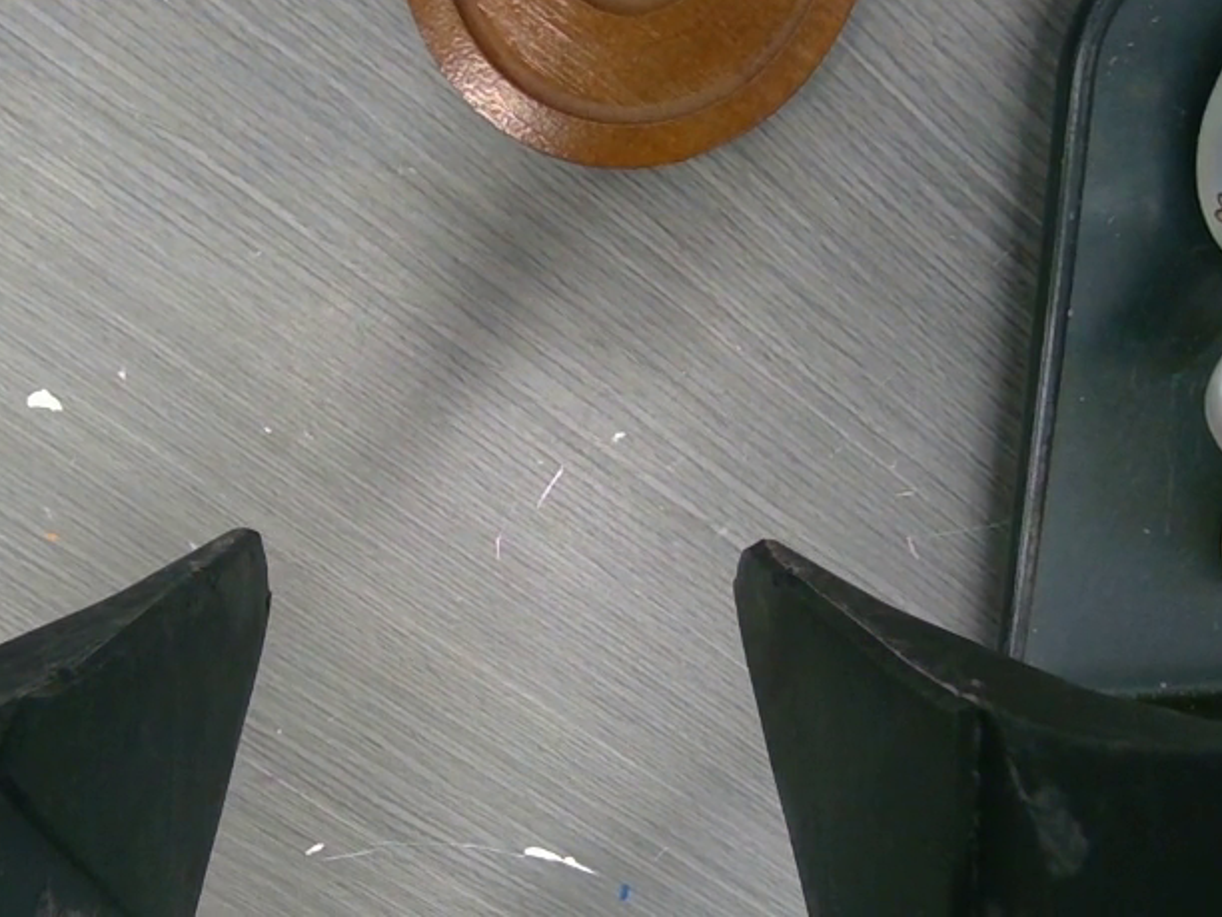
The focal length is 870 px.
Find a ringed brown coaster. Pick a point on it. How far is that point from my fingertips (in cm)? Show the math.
Where the fingertips would meet: at (499, 553), depth ≈ 14.9 cm
Ringed brown coaster: at (623, 58), depth ≈ 20.6 cm
Ahead = object depth − fingertip depth = 20.6 − 14.9 = 5.7 cm
Right of the fingertips ≈ 2.9 cm
Down from the fingertips ≈ -11.1 cm
Total distance = √(ahead² + right² + down²) = √(5.7² + 2.9² + (-11.1)²) = 12.8 cm
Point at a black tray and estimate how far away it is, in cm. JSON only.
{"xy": [1129, 622], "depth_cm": 26.5}
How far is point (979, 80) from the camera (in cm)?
21.2
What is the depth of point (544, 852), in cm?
31.3
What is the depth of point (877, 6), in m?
0.207
